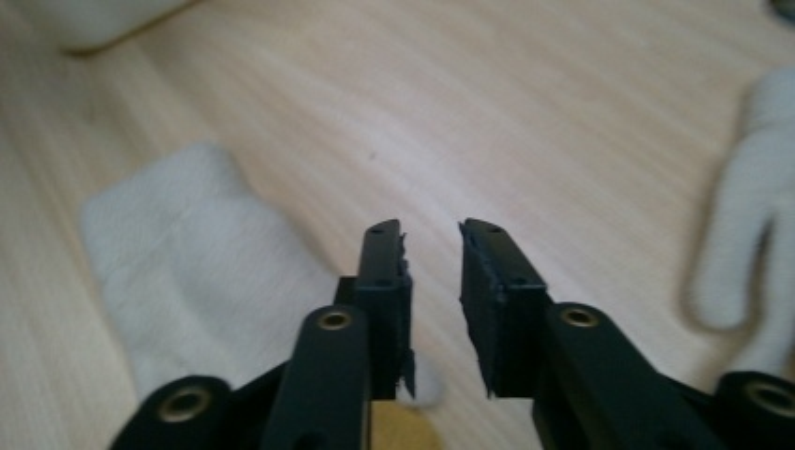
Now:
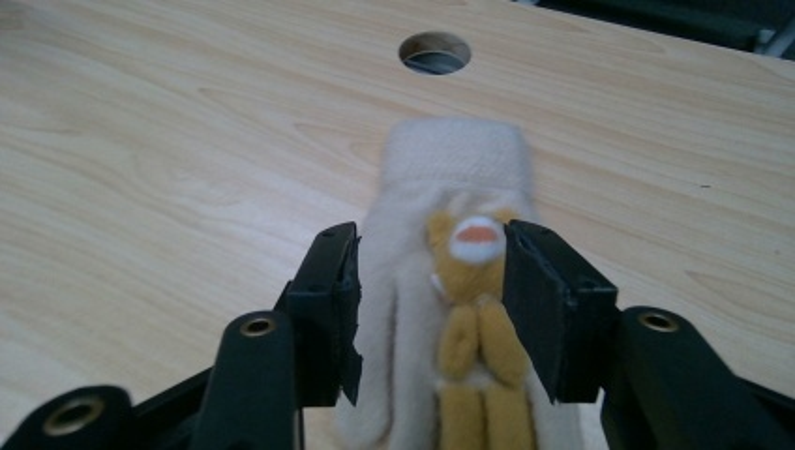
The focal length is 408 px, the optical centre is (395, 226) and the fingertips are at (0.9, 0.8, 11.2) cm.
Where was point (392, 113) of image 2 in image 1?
[753, 61]
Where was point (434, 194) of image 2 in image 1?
out of view
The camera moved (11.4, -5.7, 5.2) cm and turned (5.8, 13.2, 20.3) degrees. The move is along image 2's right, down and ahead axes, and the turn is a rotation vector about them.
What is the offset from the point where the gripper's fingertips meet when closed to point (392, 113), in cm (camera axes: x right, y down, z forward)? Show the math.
In image 1: (753, 61)
Lens distortion: small
Without the rotation = (753, 61) rotated by (-5.8, -13.2, -20.3) degrees = (548, 46)
Parallax in x = 548 - 392 = 156 px
Pixels from centre = 548 - 395 = 153 px
Depth = (focal length * move right - pixels from centre * move ahead) / parallax = (408 * 11.4 - 153 * 5.2) / 156 = (4651.2 - 795.6) / 156 = 3855.6 / 156 = 24.7 cm
Right of the camera = (x - centre x) * depth / focal length = (392 - 395) * 24.7 / 408 = -0.2 cm
Down from the camera = (y - centre y) * depth / focal length = (113 - 226) * 24.7 / 408 = -6.8 cm
Offset = (right, down, depth) - fingertips = (-0.2, -6.8, 24.7) - (0.9, 0.8, 11.2) = (-1.1, -7.6, 13.5) cm
If I closed now, would that point be between the fingertips? no
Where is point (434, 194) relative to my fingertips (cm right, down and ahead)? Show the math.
In image 1: out of view, so can't triangulate
Depth: about 19.1 cm
Right of the camera = (x - centre x) * depth / focal length = (434 - 395) * 19.1 / 408 = 1.8 cm
Down from the camera = (y - centre y) * depth / focal length = (194 - 226) * 19.1 / 408 = -1.5 cm
Offset = (right, down, depth) - fingertips = (1.8, -1.5, 19.1) - (0.9, 0.8, 11.2) = (0.9, -2.3, 7.9) cm
If I closed now, would that point be between the fingertips? no
